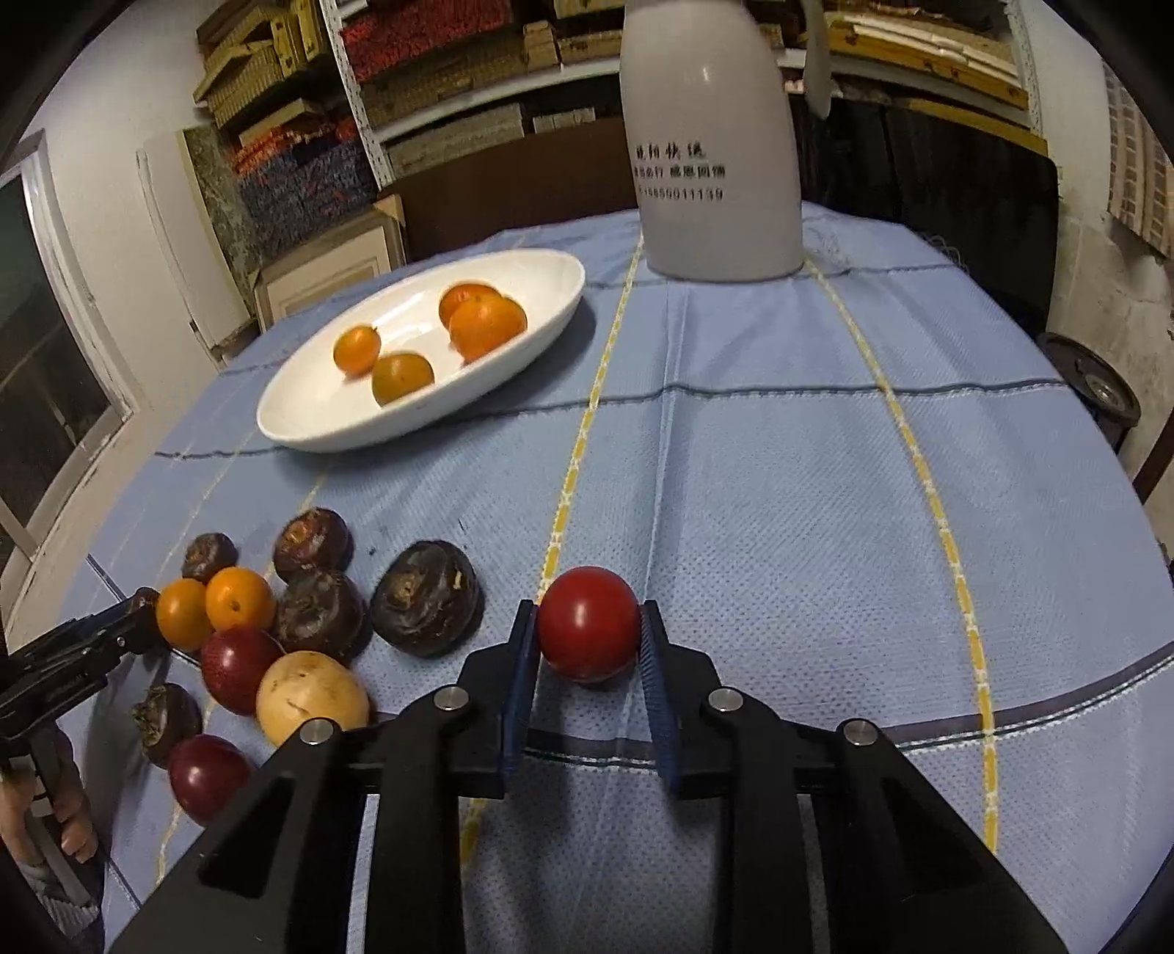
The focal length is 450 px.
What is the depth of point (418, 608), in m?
0.14
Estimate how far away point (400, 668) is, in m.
0.14
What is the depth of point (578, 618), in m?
0.11
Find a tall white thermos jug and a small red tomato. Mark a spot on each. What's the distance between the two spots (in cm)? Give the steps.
Tall white thermos jug: at (712, 147), depth ≈ 23.0 cm
Small red tomato: at (588, 624), depth ≈ 11.1 cm
Offset across the image ≈ 28.4 cm
Depth offset = 23.0 - 11.1 = 11.9 cm
Total distance = √(offset across the image² + depth offset²) = √(28.4² + 11.9²) = 30.8 cm
